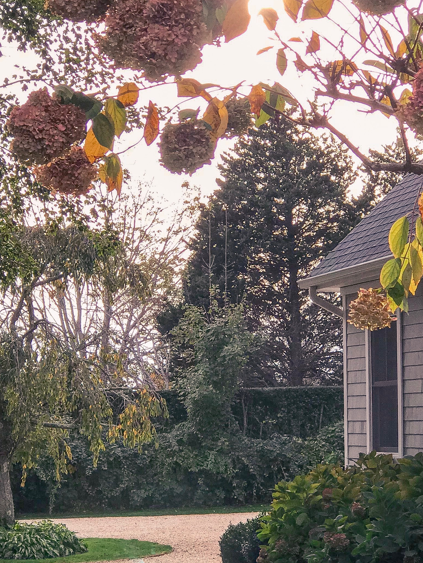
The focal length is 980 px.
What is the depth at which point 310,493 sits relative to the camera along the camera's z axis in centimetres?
997

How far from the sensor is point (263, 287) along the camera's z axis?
121 feet

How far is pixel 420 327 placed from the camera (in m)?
10.5

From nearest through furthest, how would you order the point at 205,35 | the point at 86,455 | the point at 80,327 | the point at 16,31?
the point at 205,35, the point at 16,31, the point at 86,455, the point at 80,327

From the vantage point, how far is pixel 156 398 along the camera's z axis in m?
16.8

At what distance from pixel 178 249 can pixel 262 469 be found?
1058cm

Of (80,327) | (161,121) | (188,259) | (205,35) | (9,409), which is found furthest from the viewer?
(188,259)

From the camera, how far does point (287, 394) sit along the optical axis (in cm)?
2409

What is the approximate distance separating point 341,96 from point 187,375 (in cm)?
2170

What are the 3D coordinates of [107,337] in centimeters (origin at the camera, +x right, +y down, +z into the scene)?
(-176, 94, 1650)

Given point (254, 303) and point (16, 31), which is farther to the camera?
point (254, 303)

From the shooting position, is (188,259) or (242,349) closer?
(242,349)

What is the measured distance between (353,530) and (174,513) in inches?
497

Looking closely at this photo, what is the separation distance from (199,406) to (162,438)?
1.09 m

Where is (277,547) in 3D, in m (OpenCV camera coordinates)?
(0.66, 2.67, 9.82)

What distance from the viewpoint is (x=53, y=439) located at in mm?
15274

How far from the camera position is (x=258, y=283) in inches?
1450

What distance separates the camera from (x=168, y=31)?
59.3 inches

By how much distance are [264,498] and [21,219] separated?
528 inches

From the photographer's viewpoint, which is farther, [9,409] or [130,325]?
[130,325]

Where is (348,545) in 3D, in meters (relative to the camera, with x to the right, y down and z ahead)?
(1.23, 2.38, 8.84)

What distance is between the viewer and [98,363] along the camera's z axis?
15397 millimetres

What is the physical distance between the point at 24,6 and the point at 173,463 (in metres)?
14.0
